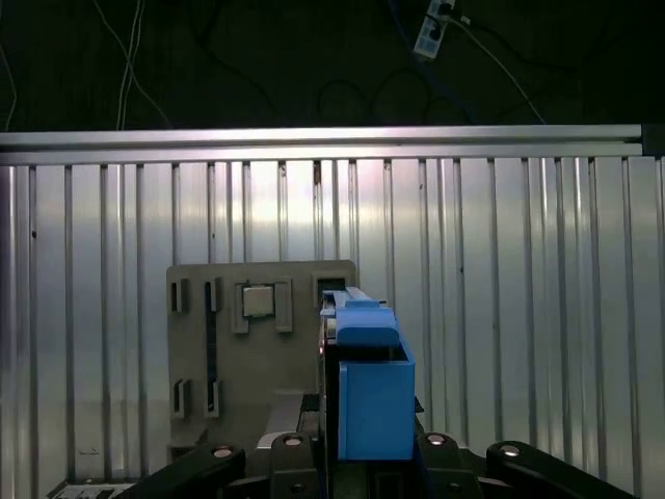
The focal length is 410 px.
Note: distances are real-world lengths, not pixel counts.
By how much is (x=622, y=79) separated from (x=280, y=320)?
151.1 cm

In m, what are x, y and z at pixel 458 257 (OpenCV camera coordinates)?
(0.148, 0.003, 0.475)

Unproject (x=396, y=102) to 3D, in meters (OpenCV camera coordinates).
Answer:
(0.213, -0.487, 1.319)

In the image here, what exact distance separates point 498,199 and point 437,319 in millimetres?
155

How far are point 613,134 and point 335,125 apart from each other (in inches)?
36.82

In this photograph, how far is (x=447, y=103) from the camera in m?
1.326

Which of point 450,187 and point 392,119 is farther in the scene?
point 392,119

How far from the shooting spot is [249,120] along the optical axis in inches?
51.43

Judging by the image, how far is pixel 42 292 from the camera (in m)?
0.455

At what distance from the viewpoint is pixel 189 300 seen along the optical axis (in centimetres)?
44.9

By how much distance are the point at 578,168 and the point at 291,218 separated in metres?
0.339

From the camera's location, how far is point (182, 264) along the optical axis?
18.15 inches

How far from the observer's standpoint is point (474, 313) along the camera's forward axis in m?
0.469

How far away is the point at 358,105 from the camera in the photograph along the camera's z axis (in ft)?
4.315

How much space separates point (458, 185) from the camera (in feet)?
1.568

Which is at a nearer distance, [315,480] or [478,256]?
[315,480]

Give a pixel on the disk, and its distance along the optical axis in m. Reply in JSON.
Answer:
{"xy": [369, 395], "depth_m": 0.107}

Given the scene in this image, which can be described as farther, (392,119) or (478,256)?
(392,119)
